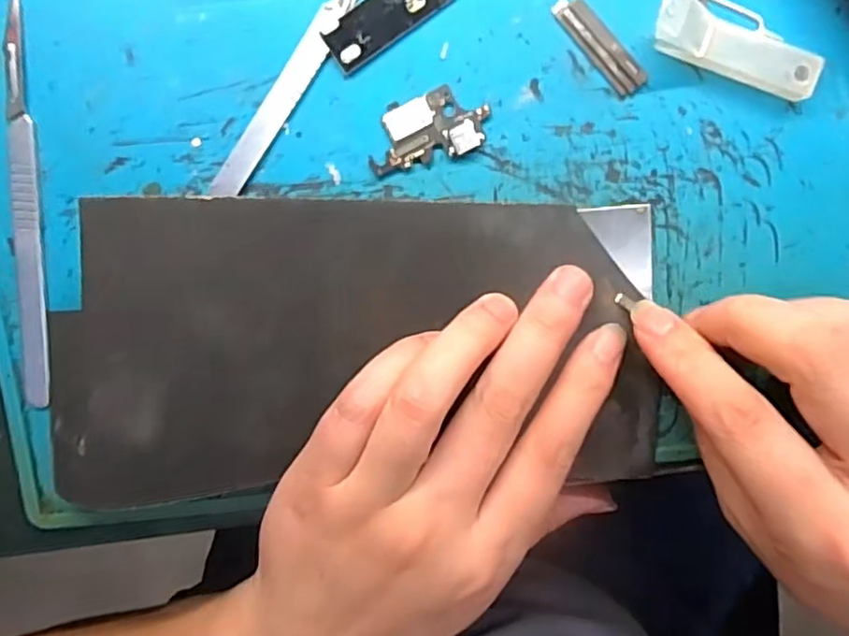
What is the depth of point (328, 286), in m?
0.207
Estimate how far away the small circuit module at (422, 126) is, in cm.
21.7
